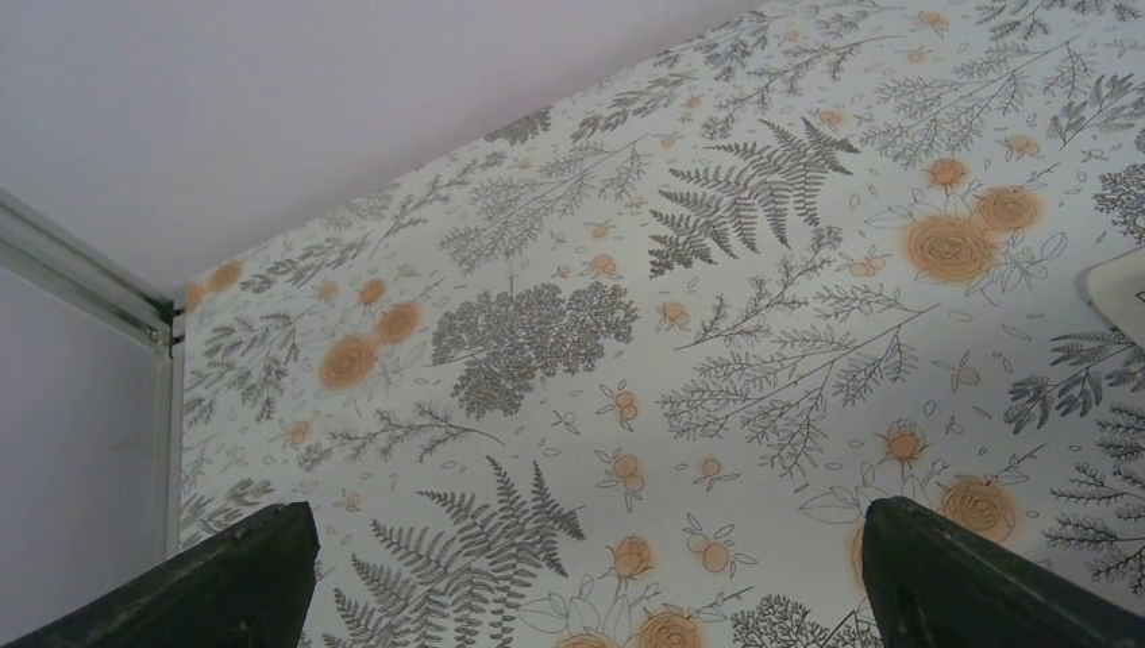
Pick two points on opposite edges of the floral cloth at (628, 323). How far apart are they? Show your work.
Real size: about 56.8 cm
Endpoints: (188, 323), (1105, 323)
Apparent size = 1105 - 188 = 917 px
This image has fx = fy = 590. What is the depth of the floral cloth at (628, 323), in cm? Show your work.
Distance = focal length * real size / apparent size = 590 * 56.8 / 917 = 36.5 cm
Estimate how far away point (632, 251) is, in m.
0.369
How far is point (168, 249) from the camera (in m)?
0.456
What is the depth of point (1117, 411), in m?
0.257
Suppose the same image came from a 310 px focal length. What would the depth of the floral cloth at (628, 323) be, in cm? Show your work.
Distance = focal length * real size / apparent size = 310 * 56.8 / 917 = 19.2 cm
